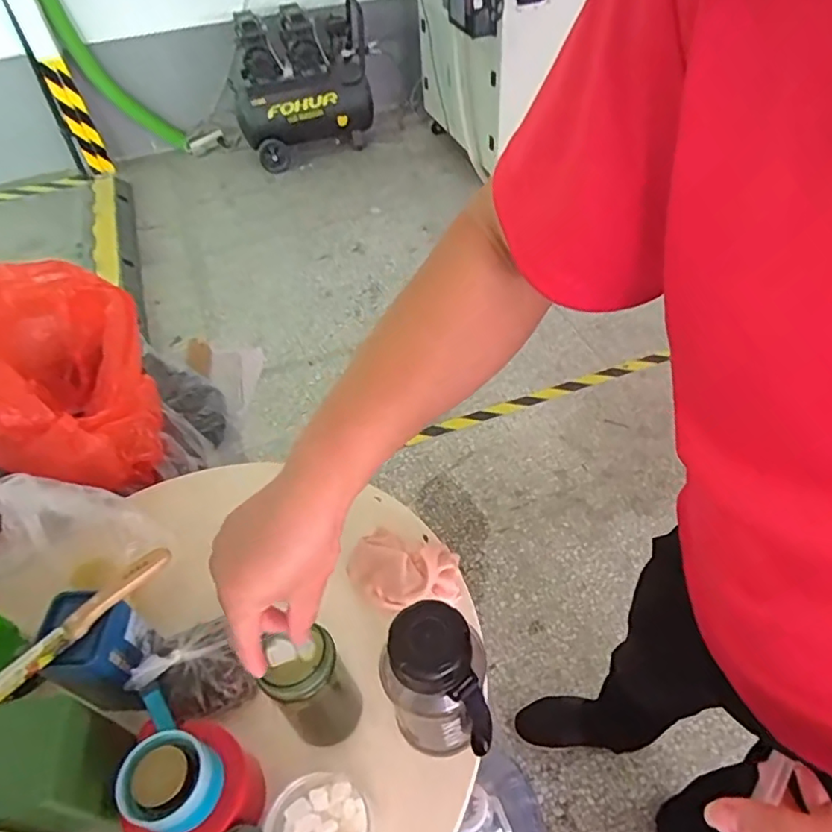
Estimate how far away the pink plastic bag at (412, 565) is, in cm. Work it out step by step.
Edge pixels: (347, 569), (460, 570)
Physical size ≈ 13.1 cm
Size in pixels = √((460 - 347)² + (570 - 569)²) = 113 px
Focal length ≈ 580 px
Depth = focal length × physical size / size in pixels = 580 × 13.1 / 113 = 67.2 cm
